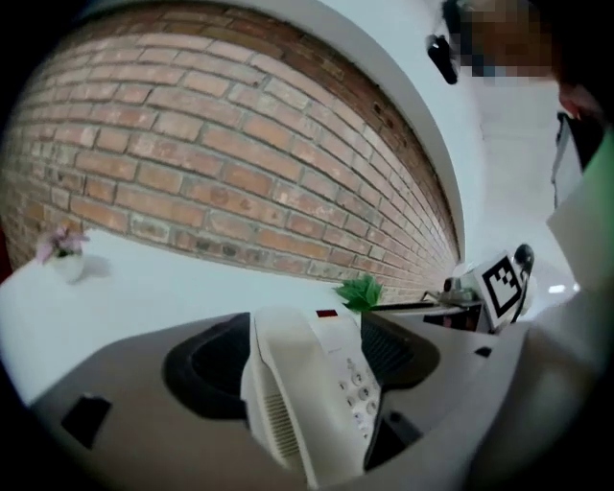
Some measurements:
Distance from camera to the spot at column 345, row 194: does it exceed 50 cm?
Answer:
No
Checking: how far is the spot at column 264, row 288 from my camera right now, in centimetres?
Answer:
32.2 cm or so.
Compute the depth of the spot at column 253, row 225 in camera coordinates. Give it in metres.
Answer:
0.321 m from the camera.
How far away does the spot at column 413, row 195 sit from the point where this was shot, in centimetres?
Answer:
Roughly 55.8 cm from the viewpoint.
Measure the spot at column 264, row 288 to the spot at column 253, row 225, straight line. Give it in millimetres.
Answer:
Looks like 147 mm.
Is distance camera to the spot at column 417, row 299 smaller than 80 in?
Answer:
Yes
